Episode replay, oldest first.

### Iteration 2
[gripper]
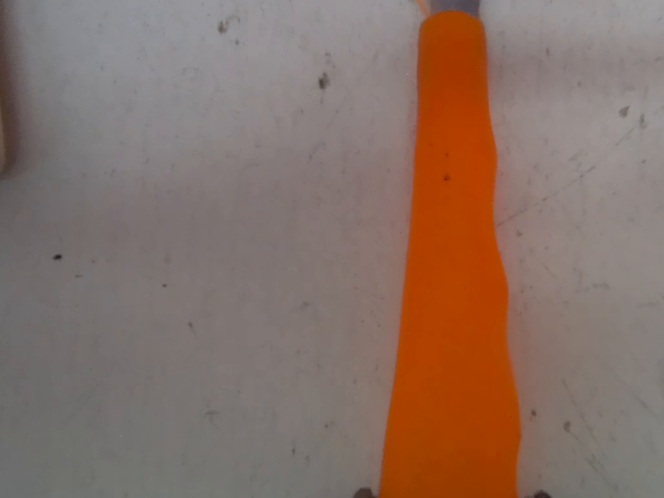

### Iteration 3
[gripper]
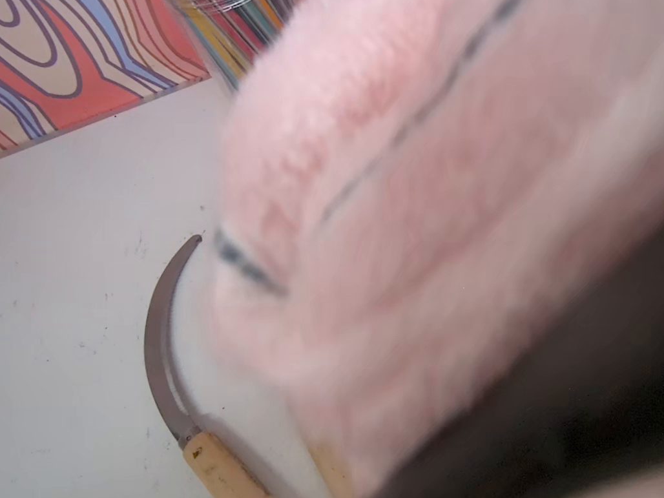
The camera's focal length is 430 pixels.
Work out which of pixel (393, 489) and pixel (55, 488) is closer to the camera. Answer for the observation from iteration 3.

Pixel (393, 489) is in front.

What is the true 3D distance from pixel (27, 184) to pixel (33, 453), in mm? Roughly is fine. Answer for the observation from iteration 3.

Around 264 mm.

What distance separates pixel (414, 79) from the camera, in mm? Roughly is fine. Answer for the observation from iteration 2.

It's roughly 106 mm from the lens.

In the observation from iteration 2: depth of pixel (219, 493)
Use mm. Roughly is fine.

107 mm.

